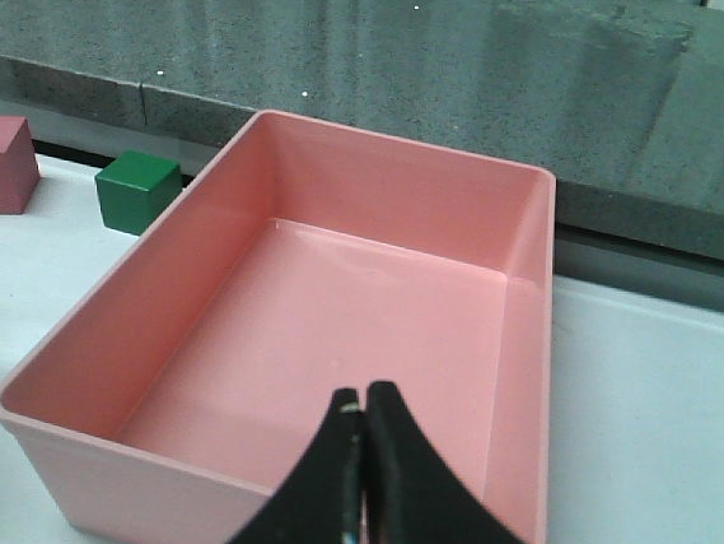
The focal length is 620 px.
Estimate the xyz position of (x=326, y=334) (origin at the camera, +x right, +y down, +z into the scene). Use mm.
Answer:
(-26, 46, 459)

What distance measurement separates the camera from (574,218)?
511 millimetres

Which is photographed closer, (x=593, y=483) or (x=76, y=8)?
(x=593, y=483)

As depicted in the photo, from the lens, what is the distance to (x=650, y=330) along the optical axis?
1.677 feet

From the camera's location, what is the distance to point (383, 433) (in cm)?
9.3

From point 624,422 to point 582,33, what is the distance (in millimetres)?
536

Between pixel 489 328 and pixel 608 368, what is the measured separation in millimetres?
92

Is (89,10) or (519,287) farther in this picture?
(89,10)

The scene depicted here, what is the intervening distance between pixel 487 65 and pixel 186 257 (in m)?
0.412

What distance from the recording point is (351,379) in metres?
0.430

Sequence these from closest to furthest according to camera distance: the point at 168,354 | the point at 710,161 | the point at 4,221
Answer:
the point at 168,354 < the point at 4,221 < the point at 710,161

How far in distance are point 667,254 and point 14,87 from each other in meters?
0.582

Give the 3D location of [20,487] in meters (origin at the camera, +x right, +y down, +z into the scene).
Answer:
(-0.187, 0.118, 0.349)

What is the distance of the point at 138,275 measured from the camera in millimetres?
364

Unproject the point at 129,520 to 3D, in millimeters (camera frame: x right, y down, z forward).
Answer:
(-113, 120, 309)

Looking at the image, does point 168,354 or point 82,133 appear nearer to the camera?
point 168,354

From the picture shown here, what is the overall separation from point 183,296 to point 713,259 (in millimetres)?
417

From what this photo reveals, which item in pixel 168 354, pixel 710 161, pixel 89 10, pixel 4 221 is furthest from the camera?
pixel 89 10

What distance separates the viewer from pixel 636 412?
444 mm

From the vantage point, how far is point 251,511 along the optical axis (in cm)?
26.5

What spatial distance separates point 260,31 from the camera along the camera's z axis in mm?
659

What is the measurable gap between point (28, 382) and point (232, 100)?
1.023 feet

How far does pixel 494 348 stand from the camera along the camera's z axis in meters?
0.469
